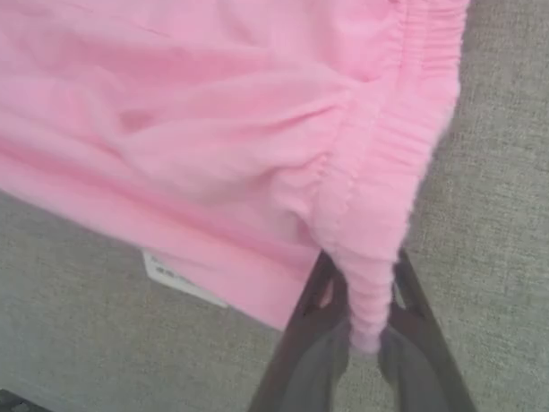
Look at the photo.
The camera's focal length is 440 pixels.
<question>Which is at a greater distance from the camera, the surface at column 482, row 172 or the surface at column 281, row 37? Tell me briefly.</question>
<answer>The surface at column 281, row 37 is the more distant one.</answer>
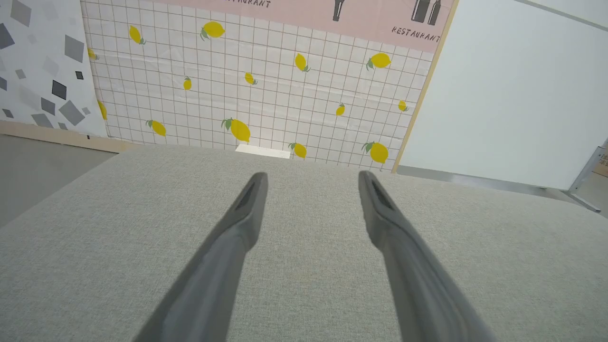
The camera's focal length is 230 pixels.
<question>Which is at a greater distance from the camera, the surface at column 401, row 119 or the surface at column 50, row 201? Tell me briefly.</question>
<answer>The surface at column 401, row 119 is the more distant one.</answer>
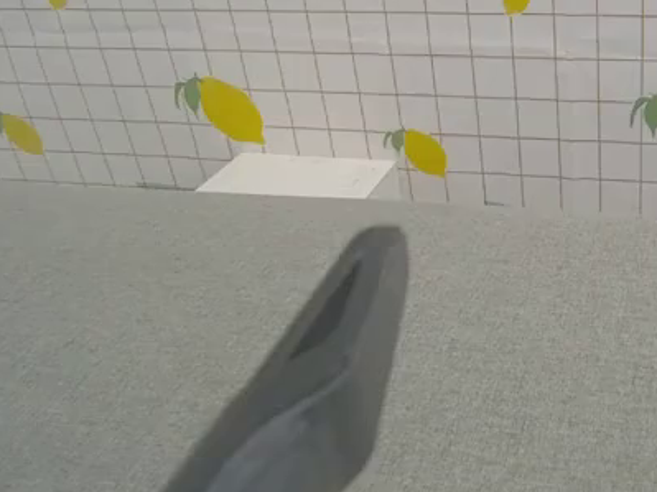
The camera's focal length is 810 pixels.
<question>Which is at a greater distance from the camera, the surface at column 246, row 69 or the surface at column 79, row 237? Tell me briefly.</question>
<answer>The surface at column 246, row 69 is the more distant one.</answer>
